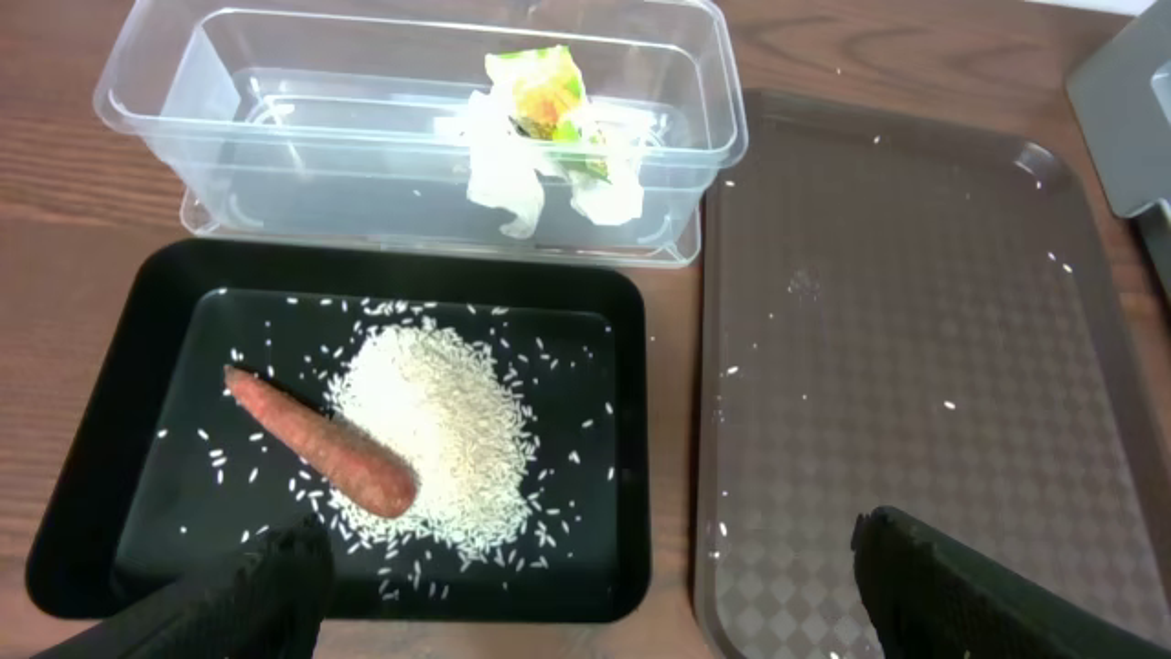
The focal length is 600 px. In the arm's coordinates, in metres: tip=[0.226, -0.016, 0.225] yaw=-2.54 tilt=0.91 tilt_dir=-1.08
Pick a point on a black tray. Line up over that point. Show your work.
Black tray: pixel (143, 518)
Spot straight below the gripper: (521, 590)
Offset right in the image ≈ -0.193 m
Offset up in the image ≈ 0.030 m
Image right, in the arm's axes = (cos(yaw), sin(yaw)) = (cos(-2.54), sin(-2.54)) = (-0.824, -0.566)
Image up, in the arm's axes = (-sin(yaw), cos(yaw)) = (0.566, -0.824)
Move = offset right * image right + offset up * image up = -0.193 * (-0.824, -0.566) + 0.030 * (0.566, -0.824) = (0.176, 0.085) m
Goal = tip + move = (0.226, -0.016) + (0.176, 0.085) = (0.402, 0.069) m
Distance to move = sqrt(0.176^2 + 0.085^2) = 0.195 m
Lined up already (within 0.02 m)? 0.195 >= 0.02, so no
